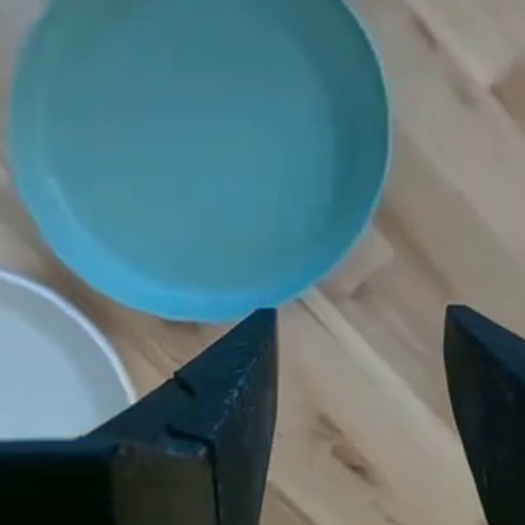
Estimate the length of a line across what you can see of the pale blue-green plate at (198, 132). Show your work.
Physical size ~ 18.8 cm
Edge pixels: (10, 129), (389, 129)
Size in the image = 389 - 10 = 379 px
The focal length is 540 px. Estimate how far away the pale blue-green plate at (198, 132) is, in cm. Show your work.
Depth = focal length * physical size / size in the image = 540 * 18.8 / 379 = 26.8 cm
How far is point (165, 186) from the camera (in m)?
0.28
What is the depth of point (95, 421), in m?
0.29
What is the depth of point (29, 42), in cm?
25.8
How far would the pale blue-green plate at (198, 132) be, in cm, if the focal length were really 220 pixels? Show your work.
Depth = focal length * physical size / size in the image = 220 * 18.8 / 379 = 10.9 cm
